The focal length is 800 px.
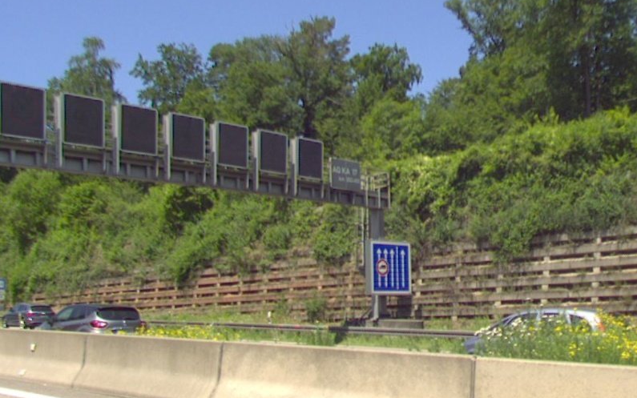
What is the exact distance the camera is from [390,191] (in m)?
41.6

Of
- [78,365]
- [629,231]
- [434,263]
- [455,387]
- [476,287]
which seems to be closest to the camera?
[455,387]

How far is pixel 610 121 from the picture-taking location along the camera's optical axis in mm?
32395

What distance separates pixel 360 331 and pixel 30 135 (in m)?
15.4

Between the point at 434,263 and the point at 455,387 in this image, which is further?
the point at 434,263

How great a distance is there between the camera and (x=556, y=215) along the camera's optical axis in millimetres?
32890

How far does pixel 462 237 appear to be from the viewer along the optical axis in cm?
3679

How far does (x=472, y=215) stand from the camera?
121ft

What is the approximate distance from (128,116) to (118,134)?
2.35 ft

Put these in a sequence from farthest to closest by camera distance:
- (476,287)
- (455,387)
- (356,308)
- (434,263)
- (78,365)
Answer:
(356,308) > (434,263) > (476,287) > (78,365) > (455,387)

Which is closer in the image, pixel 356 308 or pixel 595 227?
pixel 595 227

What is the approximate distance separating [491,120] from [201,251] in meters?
32.1

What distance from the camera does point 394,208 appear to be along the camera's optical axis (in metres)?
40.7

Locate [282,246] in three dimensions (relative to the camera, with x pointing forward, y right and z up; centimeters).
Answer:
(4640, -197, -265)

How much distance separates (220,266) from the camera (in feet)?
167

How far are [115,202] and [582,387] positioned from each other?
5979 cm

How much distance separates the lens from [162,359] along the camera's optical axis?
10.8m

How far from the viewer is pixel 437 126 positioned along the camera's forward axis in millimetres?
69064

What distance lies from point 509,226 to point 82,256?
41262 millimetres

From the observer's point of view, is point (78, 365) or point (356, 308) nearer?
point (78, 365)

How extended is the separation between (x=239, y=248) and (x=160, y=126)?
2129 cm

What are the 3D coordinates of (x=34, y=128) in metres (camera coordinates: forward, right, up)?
(26.13, -8.58, 2.02)

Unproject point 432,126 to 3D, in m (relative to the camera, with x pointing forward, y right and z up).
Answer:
(68.50, 9.83, 6.01)
